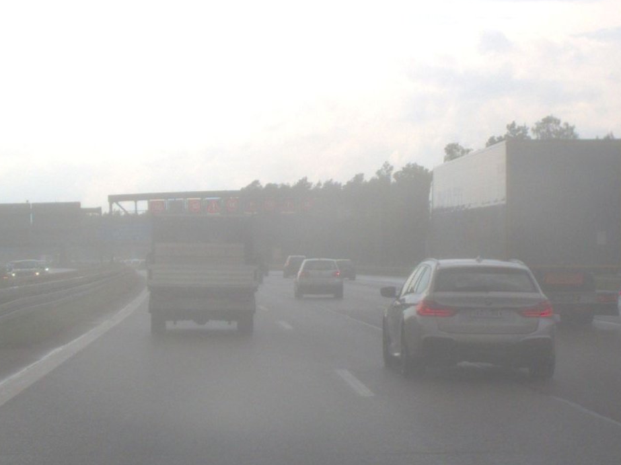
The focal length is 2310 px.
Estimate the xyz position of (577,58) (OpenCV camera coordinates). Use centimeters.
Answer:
(558, -362, 4848)

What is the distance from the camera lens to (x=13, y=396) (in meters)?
24.4

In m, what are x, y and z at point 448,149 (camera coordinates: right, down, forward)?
(2.89, -1.72, 48.36)

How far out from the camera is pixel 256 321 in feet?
138

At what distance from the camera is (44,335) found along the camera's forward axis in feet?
126

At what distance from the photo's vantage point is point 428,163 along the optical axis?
159 ft

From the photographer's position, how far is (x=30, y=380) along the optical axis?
26.9m

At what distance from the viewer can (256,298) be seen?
4168 centimetres

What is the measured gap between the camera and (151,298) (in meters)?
41.8

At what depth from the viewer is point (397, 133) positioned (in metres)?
48.6

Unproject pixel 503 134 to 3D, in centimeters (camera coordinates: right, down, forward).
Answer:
(403, -205, 4844)

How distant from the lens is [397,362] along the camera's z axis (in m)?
26.3
